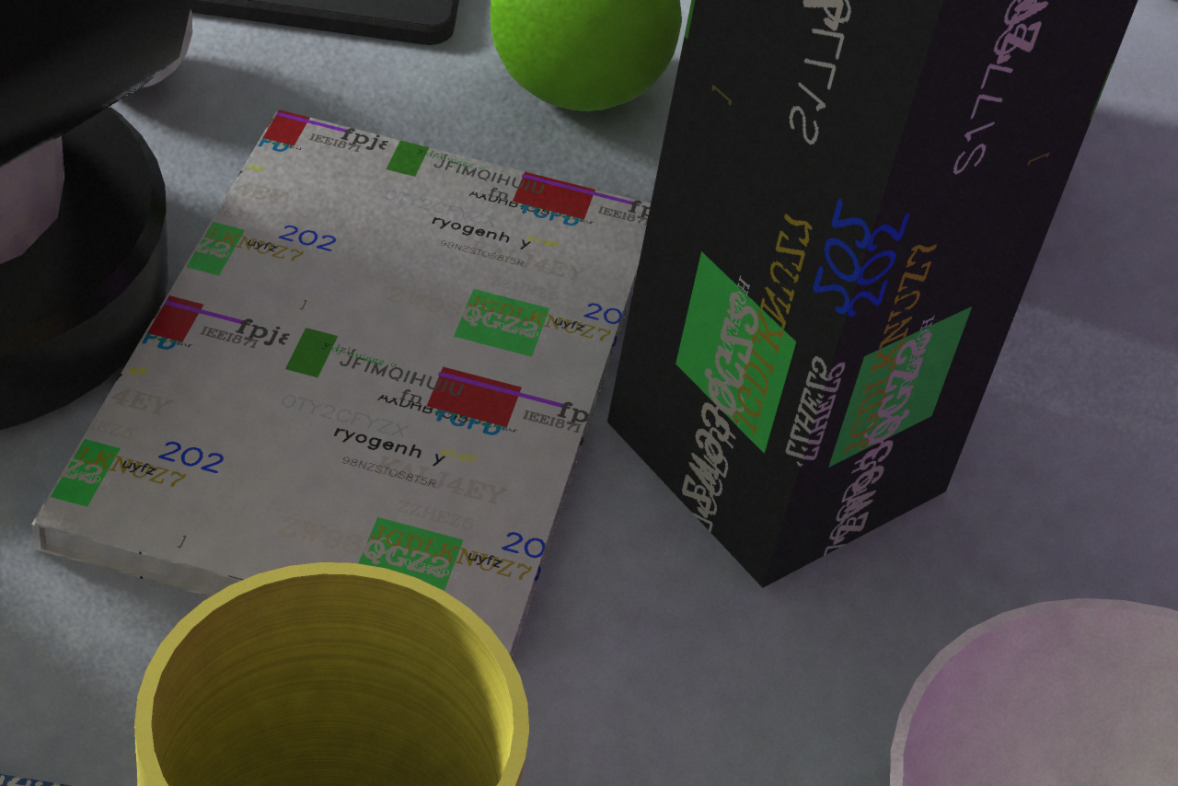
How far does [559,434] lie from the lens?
54.9cm

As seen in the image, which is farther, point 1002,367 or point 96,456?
point 1002,367

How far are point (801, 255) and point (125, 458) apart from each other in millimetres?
189

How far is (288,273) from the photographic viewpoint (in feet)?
1.905

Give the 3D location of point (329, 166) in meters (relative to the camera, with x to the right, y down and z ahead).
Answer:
(-0.082, -0.071, 0.618)

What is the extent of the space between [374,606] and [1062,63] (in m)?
0.198

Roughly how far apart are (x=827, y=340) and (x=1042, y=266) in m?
0.201

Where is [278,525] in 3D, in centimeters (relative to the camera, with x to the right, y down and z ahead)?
(-8.1, 3.5, 51.3)

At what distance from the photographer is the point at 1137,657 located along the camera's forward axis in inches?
19.55

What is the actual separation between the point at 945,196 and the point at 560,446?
0.143 meters

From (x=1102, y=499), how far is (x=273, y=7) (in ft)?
1.064

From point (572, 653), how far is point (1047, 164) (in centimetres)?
17.2

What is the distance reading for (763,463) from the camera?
0.511 m

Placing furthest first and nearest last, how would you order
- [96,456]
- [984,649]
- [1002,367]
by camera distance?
[1002,367], [96,456], [984,649]

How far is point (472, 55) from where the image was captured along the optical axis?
687 mm

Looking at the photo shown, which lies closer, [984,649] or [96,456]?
[984,649]

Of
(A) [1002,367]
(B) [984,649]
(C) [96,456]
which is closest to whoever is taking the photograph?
(B) [984,649]

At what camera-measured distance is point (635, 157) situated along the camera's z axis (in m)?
0.659

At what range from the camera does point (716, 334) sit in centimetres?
50.8

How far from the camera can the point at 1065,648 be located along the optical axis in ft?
1.621

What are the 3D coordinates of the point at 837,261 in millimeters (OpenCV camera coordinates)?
(58, -31, 457)

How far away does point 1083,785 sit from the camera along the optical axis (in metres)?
0.497
